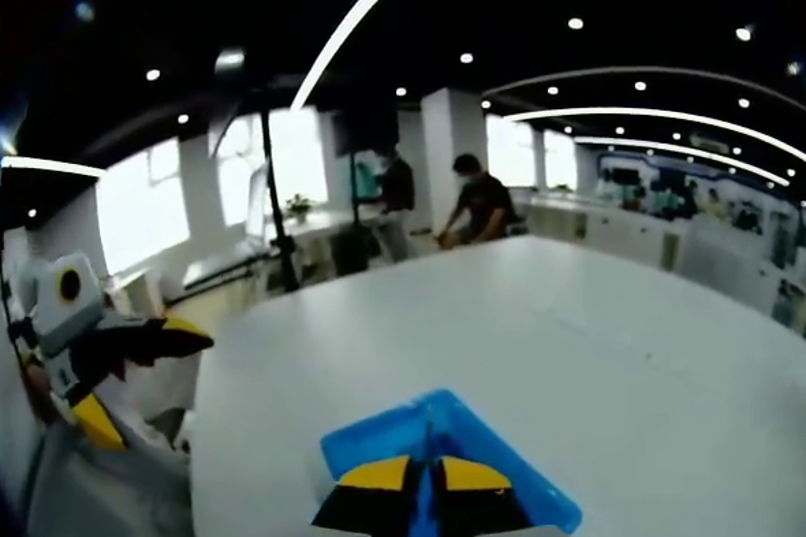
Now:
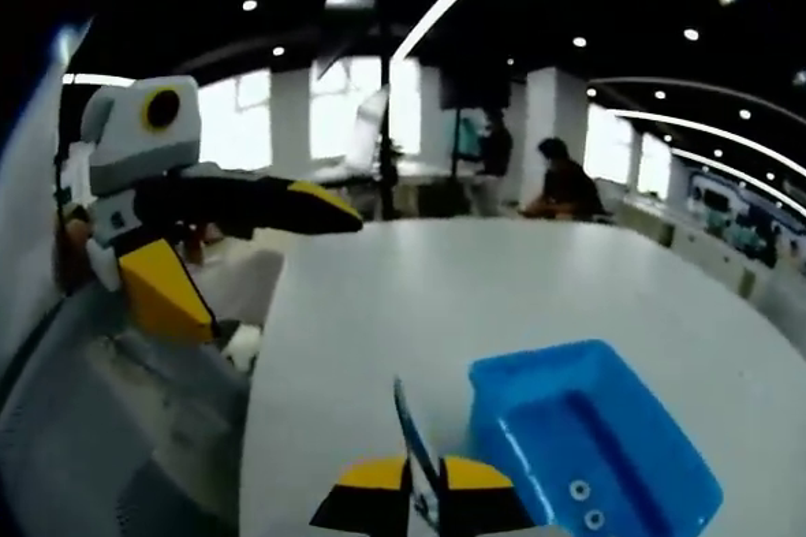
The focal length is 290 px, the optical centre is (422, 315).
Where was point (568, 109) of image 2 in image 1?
[466, 126]
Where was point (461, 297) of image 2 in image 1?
[345, 363]
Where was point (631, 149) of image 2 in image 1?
[534, 149]
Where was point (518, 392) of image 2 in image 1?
[378, 448]
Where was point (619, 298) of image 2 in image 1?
[504, 321]
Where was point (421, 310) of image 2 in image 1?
[310, 384]
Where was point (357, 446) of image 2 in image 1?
[268, 507]
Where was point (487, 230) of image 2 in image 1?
[378, 281]
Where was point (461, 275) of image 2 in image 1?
[347, 339]
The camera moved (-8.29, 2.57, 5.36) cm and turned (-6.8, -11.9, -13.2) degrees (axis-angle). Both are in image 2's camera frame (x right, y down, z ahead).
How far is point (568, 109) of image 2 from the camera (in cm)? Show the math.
In image 1: (466, 126)
Lens distortion: too large to triangulate
Depth by eye ≈ 272.8 cm
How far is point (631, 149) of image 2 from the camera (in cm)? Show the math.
In image 1: (534, 149)
Lens distortion: too large to triangulate
Depth by eye ≈ 383.1 cm
